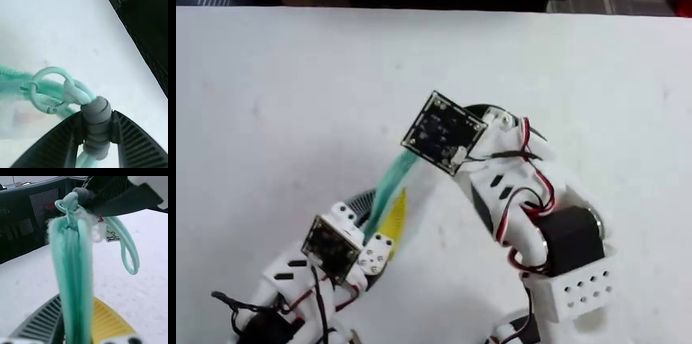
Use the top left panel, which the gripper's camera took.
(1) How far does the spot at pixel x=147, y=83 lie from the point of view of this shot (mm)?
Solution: 465 millimetres
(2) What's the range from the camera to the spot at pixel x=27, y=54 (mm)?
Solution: 351 millimetres
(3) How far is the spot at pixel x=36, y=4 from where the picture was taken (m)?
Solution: 0.390 metres
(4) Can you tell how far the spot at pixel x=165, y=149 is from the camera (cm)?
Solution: 42.8 centimetres
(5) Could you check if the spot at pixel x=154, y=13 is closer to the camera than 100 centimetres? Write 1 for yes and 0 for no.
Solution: 1
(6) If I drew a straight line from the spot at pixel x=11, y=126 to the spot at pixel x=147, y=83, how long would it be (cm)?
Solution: 29.5 centimetres
